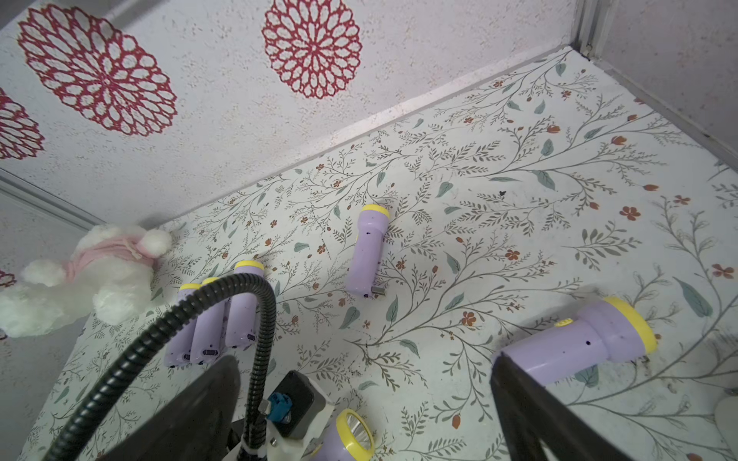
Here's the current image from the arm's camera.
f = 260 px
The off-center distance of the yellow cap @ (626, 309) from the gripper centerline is 21.6cm right.
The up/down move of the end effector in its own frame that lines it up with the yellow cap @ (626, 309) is 6.6cm down.
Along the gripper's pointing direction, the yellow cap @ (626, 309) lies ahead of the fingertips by 10.2cm.
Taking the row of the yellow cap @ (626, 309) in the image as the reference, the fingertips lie below it.
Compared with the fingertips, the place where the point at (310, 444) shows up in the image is lower.
